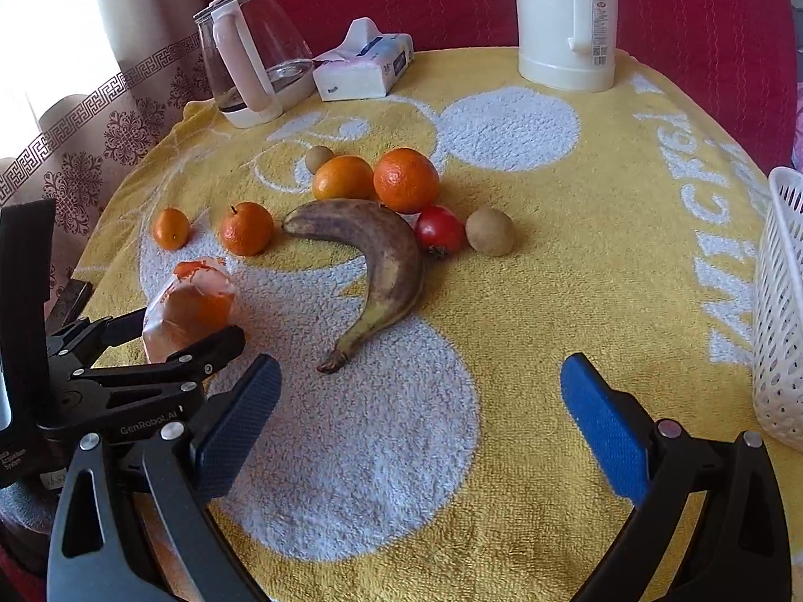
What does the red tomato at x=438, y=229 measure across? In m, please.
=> Side to side, the width of the red tomato at x=438, y=229 is about 0.029 meters.
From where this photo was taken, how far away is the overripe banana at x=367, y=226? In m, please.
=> The camera sees the overripe banana at x=367, y=226 at a depth of 0.196 meters.
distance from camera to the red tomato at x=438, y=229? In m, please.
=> The distance from the camera to the red tomato at x=438, y=229 is 0.191 meters.
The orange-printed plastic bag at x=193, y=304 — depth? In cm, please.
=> The orange-printed plastic bag at x=193, y=304 appears at a camera distance of 16.3 centimeters.
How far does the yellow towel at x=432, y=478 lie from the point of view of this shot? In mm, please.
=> The z-distance from the camera to the yellow towel at x=432, y=478 is 125 millimeters.
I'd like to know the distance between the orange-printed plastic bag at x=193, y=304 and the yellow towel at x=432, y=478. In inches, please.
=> The straight-line distance between the orange-printed plastic bag at x=193, y=304 and the yellow towel at x=432, y=478 is 6.0 inches.
